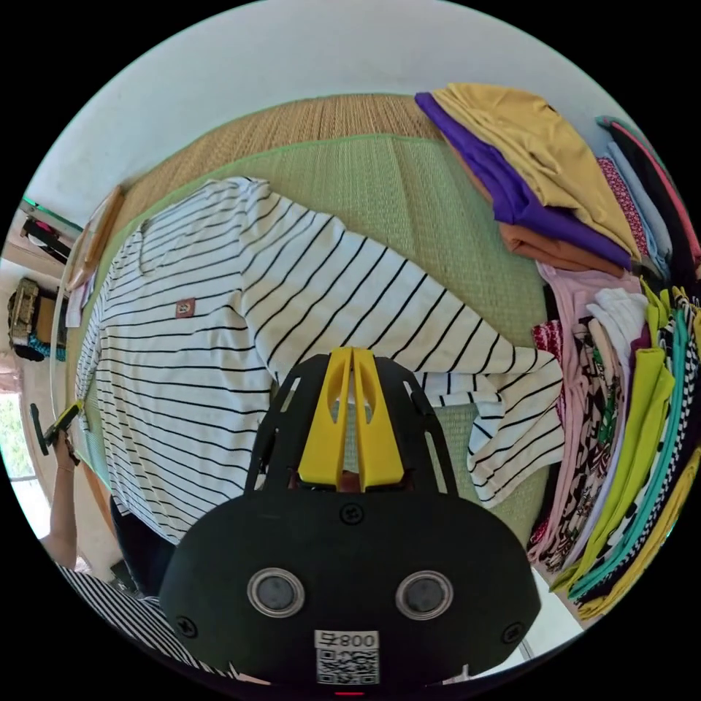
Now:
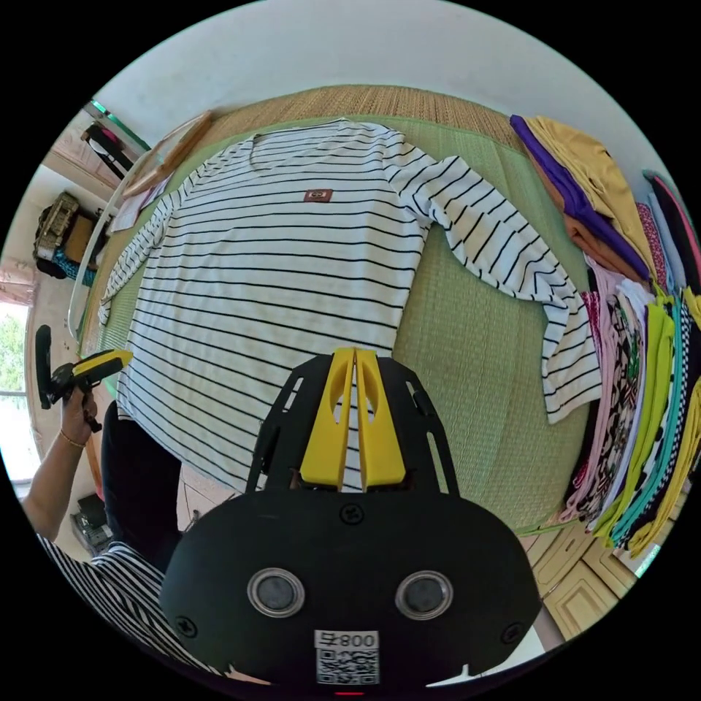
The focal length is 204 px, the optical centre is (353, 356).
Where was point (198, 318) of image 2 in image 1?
[138, 439]
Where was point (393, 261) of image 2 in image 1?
[249, 385]
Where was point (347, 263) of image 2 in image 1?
[213, 393]
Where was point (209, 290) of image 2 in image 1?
[136, 414]
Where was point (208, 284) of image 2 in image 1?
[136, 408]
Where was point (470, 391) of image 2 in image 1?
hidden
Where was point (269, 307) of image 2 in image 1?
[174, 437]
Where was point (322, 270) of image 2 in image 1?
[198, 402]
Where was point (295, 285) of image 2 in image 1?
[184, 417]
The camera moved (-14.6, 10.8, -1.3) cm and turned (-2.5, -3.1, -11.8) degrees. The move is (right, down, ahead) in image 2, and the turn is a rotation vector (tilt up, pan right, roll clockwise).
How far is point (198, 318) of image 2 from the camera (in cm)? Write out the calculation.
In image 1: (138, 439)
Lens distortion: too large to triangulate
Estimated depth ≈ 24.5 cm
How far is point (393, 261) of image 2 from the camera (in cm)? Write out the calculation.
In image 1: (249, 385)
Lens distortion: too large to triangulate
Estimated depth ≈ 21.6 cm
